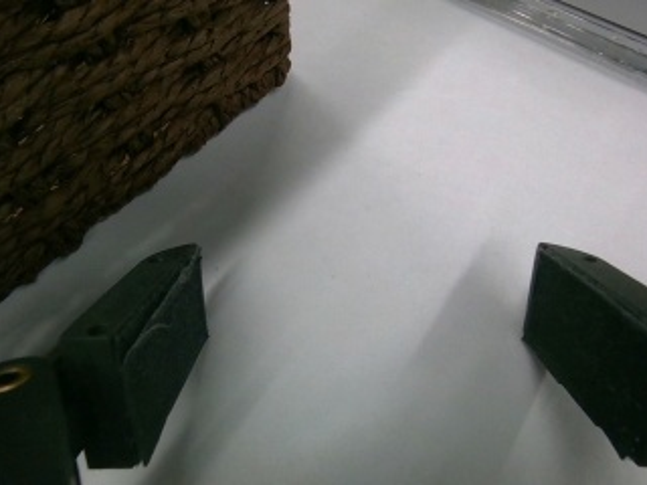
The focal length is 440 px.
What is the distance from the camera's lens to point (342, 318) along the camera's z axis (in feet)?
0.338

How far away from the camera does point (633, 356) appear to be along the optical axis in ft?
0.207

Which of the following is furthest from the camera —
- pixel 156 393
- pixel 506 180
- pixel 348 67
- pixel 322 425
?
pixel 348 67

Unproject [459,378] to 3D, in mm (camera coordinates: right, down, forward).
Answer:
(30, 30, 96)

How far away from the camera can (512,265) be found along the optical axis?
109 mm

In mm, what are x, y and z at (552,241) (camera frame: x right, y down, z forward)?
(59, 0, 113)

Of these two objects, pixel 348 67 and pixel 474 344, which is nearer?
pixel 474 344

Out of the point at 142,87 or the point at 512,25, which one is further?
the point at 512,25

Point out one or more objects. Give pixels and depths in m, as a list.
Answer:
- brown basket (47, 130): 0.089 m

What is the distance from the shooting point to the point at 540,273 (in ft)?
0.276

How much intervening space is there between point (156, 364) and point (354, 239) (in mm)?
60

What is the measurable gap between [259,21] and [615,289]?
0.338 feet

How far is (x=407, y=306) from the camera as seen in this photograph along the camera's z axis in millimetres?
105

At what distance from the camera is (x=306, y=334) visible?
101 millimetres

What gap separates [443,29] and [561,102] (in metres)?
0.048

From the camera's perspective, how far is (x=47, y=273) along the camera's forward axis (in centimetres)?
10.8

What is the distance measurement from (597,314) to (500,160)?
0.066 meters

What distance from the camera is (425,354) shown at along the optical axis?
0.324ft
